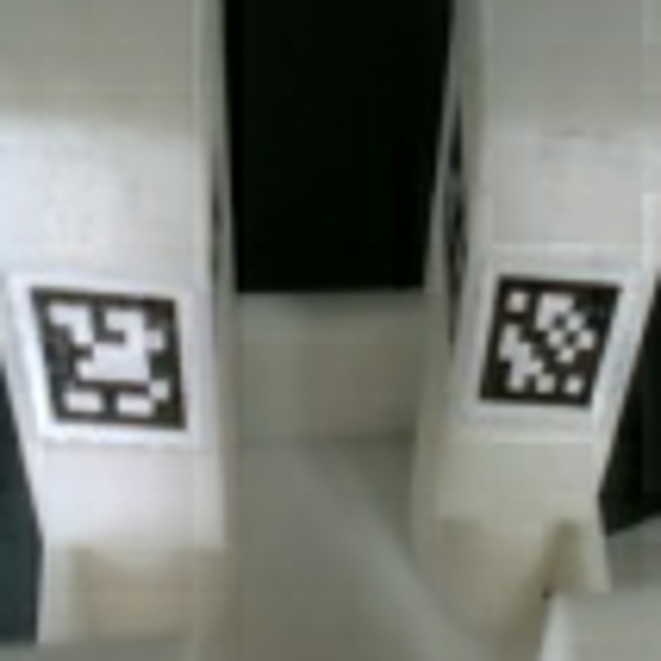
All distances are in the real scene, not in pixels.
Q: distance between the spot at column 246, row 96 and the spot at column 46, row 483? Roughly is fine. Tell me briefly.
7 cm

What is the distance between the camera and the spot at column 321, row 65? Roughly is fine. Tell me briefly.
Somewhere near 21 cm.

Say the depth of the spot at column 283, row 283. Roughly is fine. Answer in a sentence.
I'd estimate 22 cm.

